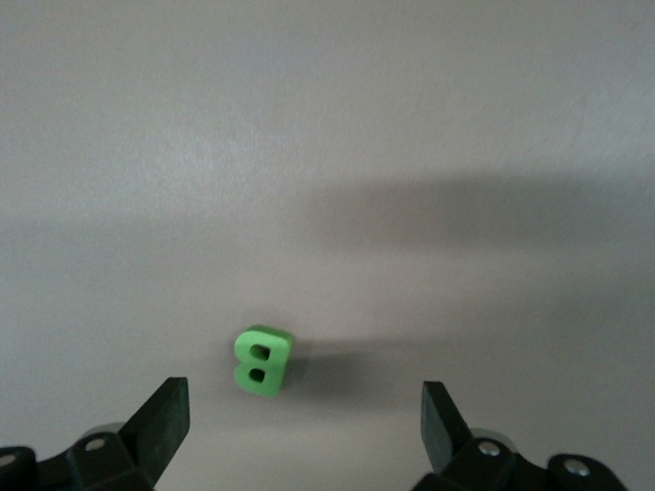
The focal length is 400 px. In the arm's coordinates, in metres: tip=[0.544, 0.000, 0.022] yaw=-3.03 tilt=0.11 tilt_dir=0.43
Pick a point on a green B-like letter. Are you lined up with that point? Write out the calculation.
Green B-like letter: pixel (262, 350)
Going straight down, the gripper lands at: (316, 369)
Gap right in the picture: about -0.026 m
Gap up in the picture: about 0.009 m
Picture right, in the arm's axes = (cos(yaw), sin(yaw)) = (cos(-3.03), sin(-3.03)) = (-0.994, -0.111)
Picture up, in the arm's axes = (-sin(yaw), cos(yaw)) = (0.111, -0.994)
Move = gap right * picture right + gap up * picture up = -0.026 * (-0.994, -0.111) + 0.009 * (0.111, -0.994) = (0.027, -0.006) m
New position = tip + move = (0.544, 0.000) + (0.027, -0.006) = (0.571, -0.006) m
Distance to move = sqrt(0.027^2 + (-0.006)^2) = 0.028 m
Lined up (within 0.02 m)? 0.028 >= 0.02, so no
